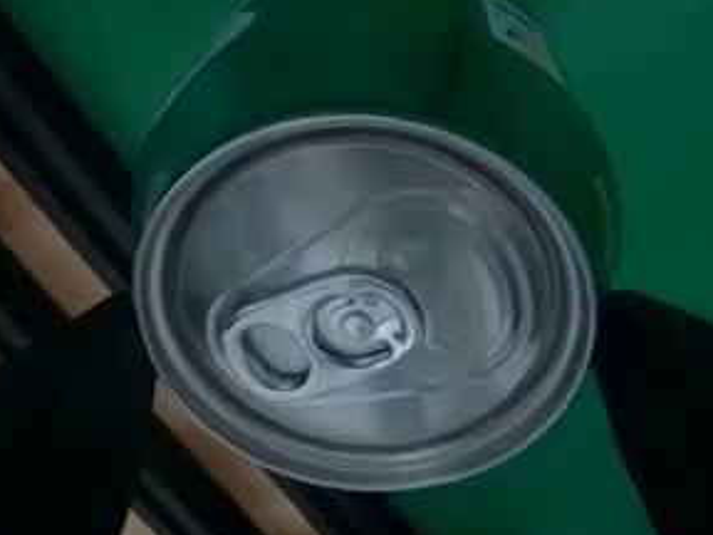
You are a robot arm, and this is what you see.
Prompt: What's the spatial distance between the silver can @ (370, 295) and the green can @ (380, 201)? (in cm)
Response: 1.1 centimetres

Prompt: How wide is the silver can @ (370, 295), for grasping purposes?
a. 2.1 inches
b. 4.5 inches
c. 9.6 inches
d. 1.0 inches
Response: a. 2.1 inches

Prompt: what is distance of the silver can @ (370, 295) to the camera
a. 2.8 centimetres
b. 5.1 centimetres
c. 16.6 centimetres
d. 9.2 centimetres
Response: d. 9.2 centimetres

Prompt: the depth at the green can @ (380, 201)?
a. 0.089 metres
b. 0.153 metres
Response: a. 0.089 metres

